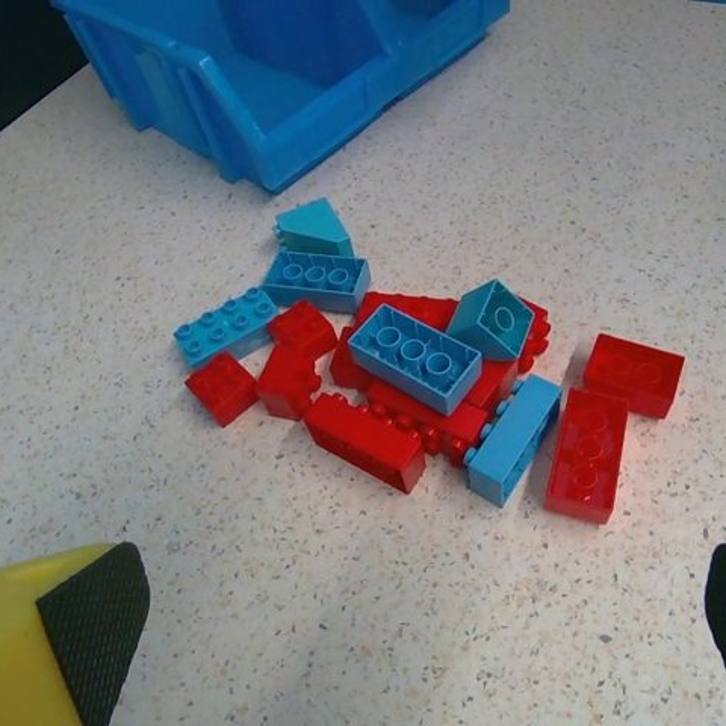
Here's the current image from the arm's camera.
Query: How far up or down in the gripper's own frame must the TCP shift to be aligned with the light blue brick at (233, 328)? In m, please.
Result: 0.076 metres down
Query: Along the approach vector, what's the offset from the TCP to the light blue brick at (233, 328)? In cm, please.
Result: 26.8 centimetres
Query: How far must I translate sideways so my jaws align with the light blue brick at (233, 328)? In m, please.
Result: 0.121 metres to the left
